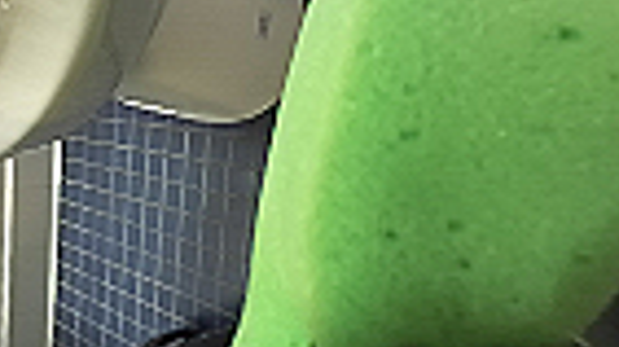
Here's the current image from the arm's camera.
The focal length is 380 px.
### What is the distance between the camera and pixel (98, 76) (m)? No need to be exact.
about 0.28 m

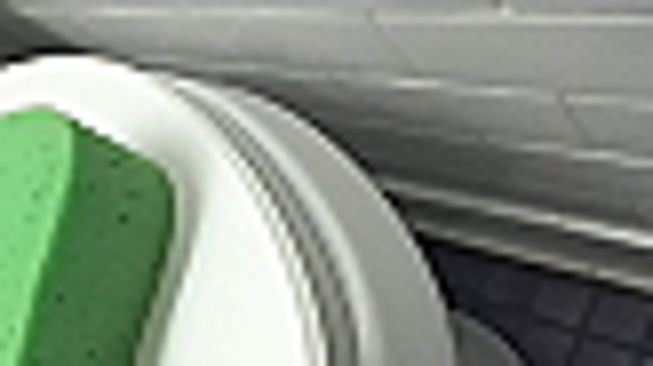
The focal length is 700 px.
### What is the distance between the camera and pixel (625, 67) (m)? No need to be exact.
about 0.35 m

